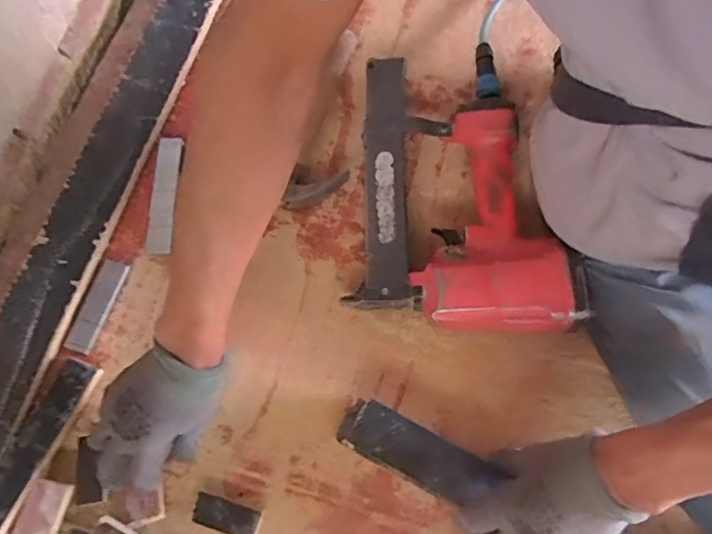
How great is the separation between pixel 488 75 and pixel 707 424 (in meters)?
0.427

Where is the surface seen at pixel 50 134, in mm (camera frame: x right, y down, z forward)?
(-389, -169, 694)

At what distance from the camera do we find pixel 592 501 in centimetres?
42.2

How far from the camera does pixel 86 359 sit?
1.888 ft

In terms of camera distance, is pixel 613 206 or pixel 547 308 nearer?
pixel 613 206

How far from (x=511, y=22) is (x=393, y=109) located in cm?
20.5

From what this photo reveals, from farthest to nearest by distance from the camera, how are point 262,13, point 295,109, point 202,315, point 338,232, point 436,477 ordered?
point 338,232 > point 436,477 > point 202,315 > point 295,109 > point 262,13

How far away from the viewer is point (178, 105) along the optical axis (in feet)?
2.233

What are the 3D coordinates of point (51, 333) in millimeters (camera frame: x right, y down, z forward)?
(-324, 71, 581)

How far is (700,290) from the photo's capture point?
48.1 cm

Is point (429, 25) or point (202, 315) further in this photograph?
point (429, 25)

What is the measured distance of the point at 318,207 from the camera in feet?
2.078

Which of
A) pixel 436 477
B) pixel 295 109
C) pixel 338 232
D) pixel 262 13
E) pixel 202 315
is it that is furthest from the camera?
pixel 338 232

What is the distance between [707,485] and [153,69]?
711 millimetres

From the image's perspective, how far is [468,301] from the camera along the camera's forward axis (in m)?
0.525

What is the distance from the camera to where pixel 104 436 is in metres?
0.482

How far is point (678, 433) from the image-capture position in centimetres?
38.4

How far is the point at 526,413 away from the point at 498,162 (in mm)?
267

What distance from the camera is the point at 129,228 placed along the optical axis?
2.040 feet

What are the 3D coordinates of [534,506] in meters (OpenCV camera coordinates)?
(0.140, 0.189, 0.429)

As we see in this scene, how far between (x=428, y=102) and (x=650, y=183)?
0.986ft

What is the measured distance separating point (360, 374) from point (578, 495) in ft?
0.757
